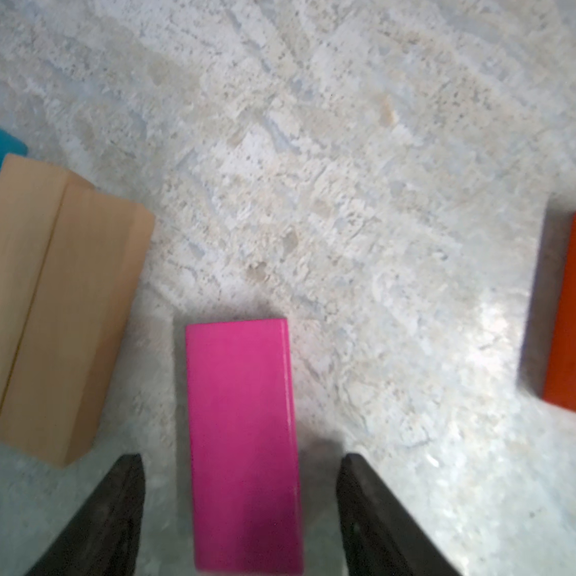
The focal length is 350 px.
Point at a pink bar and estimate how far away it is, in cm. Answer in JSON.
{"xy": [242, 419], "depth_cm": 8.9}
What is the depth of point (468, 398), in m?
0.094
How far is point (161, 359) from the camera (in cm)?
10.6
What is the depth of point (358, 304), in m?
0.100
